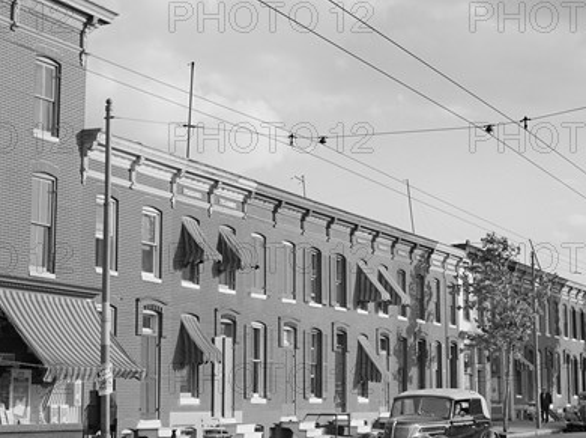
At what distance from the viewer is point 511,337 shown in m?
51.9

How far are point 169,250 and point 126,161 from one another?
3434 mm

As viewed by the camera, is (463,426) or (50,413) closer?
(463,426)

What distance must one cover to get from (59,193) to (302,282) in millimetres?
14536

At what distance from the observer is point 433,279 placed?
5233cm

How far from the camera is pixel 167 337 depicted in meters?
33.8

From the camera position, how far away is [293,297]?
1606 inches

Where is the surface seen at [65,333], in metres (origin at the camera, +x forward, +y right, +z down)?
(27.11, -5.44, 2.73)

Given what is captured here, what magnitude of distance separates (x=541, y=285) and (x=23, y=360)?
41315 mm

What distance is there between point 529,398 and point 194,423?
34.6m

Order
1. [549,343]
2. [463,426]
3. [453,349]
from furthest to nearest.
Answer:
[549,343] → [453,349] → [463,426]

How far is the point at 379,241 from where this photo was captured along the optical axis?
156 ft

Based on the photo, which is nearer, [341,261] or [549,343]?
[341,261]

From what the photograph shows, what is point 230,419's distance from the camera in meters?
36.3

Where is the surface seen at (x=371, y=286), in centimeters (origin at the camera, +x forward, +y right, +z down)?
(4511, 316, 271)

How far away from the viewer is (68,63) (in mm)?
29108

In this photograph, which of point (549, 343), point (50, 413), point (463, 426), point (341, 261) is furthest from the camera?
point (549, 343)

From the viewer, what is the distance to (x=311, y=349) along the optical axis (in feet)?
137

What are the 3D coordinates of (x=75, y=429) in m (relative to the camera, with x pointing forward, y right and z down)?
(28.37, -5.43, 5.27)

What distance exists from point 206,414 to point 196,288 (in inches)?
155

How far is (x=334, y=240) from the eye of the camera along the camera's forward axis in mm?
43917

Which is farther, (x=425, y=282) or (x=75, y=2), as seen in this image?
(x=425, y=282)

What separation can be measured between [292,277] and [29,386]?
15.0m
